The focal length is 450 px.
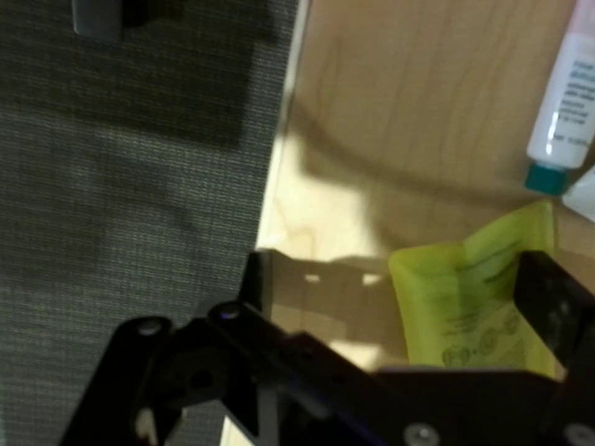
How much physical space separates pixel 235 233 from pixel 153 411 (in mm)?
934

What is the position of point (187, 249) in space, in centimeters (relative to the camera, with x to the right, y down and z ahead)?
(-24.6, 5.9, 102.7)

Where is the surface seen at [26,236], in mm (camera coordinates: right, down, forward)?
(-581, 29, 997)

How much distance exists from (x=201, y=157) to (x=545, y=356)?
33.75 inches

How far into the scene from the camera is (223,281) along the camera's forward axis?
1.063 meters

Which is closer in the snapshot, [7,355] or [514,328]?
[514,328]

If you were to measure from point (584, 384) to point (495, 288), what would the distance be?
74mm

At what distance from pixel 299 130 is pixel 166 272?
0.965 m

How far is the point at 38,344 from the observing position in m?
1.109

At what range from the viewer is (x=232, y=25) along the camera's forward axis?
858mm

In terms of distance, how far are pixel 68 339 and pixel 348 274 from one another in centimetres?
113.4

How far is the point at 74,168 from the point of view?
0.945 meters

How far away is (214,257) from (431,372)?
0.967 metres

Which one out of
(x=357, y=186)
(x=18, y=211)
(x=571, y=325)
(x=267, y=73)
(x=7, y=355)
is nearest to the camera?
(x=571, y=325)

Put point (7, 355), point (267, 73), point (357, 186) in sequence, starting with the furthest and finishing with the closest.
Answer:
point (7, 355), point (267, 73), point (357, 186)

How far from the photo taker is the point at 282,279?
16.3 cm

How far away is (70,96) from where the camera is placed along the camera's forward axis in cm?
89.1

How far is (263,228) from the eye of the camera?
0.511 feet

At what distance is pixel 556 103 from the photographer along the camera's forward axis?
0.130m

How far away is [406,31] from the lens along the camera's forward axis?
132 mm

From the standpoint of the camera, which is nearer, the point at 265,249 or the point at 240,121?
the point at 265,249

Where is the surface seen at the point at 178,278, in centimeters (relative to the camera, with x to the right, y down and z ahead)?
(-27.3, 12.8, 105.5)
